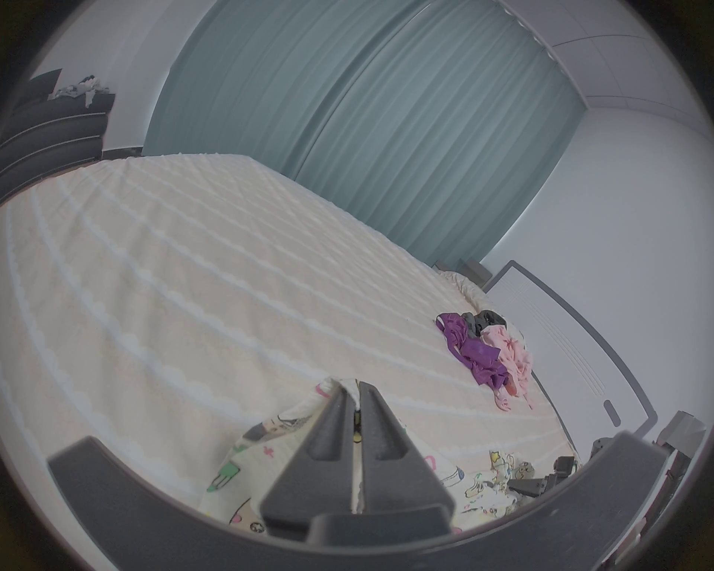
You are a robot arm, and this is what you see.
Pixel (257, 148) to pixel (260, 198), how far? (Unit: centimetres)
94.9 cm.
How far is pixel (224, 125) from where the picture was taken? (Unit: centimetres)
95.2 cm.
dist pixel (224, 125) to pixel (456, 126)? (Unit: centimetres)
164.3 cm.
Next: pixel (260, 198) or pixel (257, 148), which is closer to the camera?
Pixel (260, 198).
